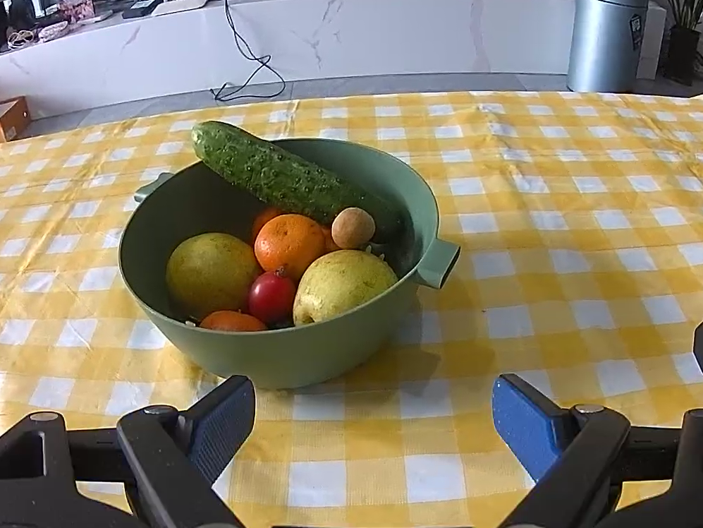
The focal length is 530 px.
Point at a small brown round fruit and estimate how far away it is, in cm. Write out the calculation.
Location: (353, 226)
Edge pixels: (331, 228), (375, 228)
Apparent size = 375 − 331 = 44 px
Real size ≈ 2.7 cm
Distance = focal length × real size ÷ apparent size = 530 × 2.7 ÷ 44 = 32.5 cm
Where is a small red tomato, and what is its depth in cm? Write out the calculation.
Location: (271, 296)
Edge pixels: (248, 294), (292, 303)
Apparent size = √((292 − 248)² + (303 − 294)²) = 45 px
Real size ≈ 2.7 cm
Distance = focal length × real size ÷ apparent size = 530 × 2.7 ÷ 45 = 31.8 cm
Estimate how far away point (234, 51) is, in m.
1.666
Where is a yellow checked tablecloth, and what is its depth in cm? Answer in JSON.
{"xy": [616, 238], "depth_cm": 41.3}
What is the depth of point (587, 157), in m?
0.519
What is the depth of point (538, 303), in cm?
35.8
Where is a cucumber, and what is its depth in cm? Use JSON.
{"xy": [274, 176], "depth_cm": 34.1}
